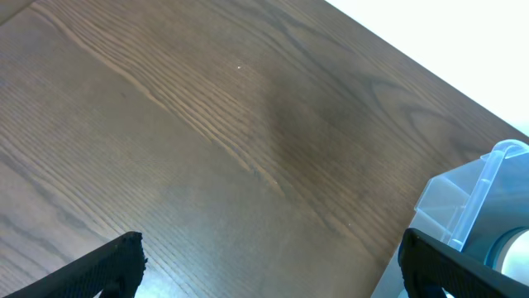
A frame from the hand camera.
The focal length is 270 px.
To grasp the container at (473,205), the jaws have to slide right.
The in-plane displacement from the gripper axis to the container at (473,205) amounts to 0.222 meters to the right and 0.107 meters down.
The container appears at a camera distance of 0.284 meters.
